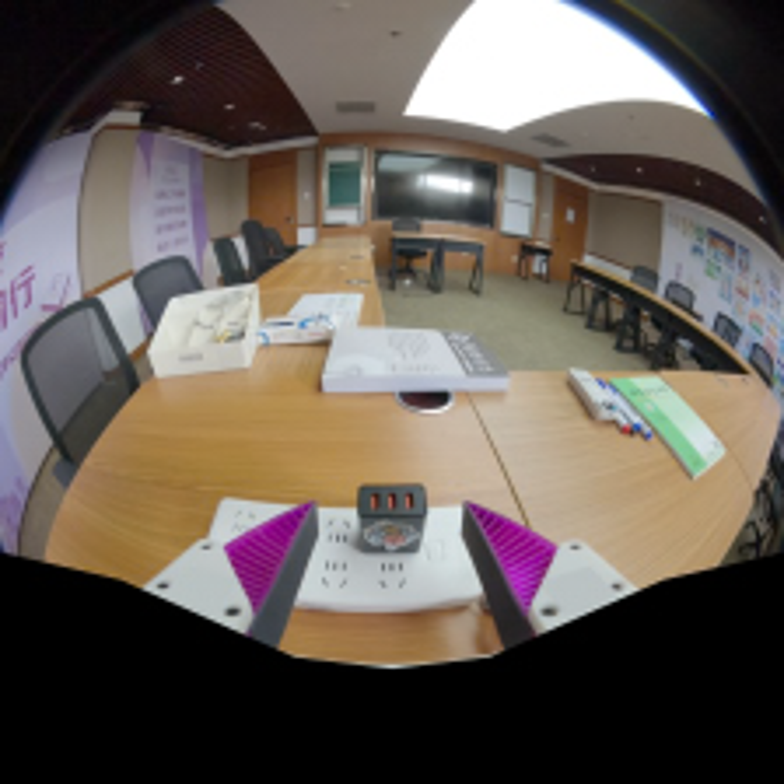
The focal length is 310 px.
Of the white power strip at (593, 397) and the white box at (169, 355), the white box is taller.
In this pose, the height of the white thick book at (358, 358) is 2.8 centimetres.
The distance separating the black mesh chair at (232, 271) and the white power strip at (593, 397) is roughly 194.5 centimetres.
